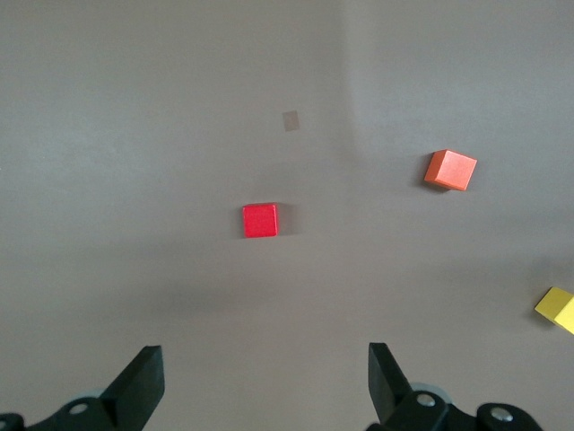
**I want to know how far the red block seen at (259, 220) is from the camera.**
approx. 52.8 centimeters

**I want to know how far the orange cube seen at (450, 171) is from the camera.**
approx. 51.5 centimeters

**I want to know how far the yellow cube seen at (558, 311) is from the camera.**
approx. 54.5 centimeters

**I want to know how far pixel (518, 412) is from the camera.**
approx. 9.4 centimeters

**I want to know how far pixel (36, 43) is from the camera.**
approx. 54.5 centimeters

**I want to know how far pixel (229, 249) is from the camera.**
approx. 58.1 centimeters

